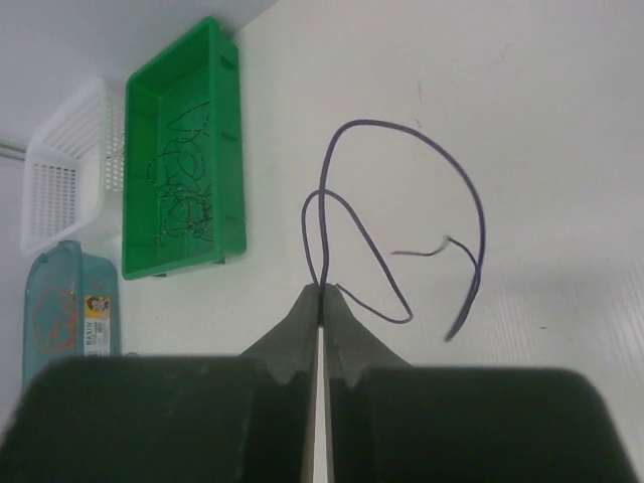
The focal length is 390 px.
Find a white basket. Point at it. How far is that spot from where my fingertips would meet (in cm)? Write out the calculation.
Where the fingertips would meet: pixel (319, 293), depth ≈ 14.9 cm
White basket: pixel (72, 193), depth ≈ 89.9 cm
Forward = object depth − fingertip depth = 89.9 − 14.9 = 75.0 cm
Right of the fingertips ≈ -57.7 cm
Down from the fingertips ≈ -14.0 cm
Total distance = √(forward² + right² + down²) = √(75.0² + (-57.7)² + (-14.0)²) = 95.7 cm
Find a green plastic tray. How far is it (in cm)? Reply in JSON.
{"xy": [184, 218], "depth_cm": 66.3}
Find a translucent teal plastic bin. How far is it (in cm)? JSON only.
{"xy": [54, 329], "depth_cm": 82.9}
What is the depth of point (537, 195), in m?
0.358
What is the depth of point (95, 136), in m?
0.836
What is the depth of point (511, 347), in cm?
35.6
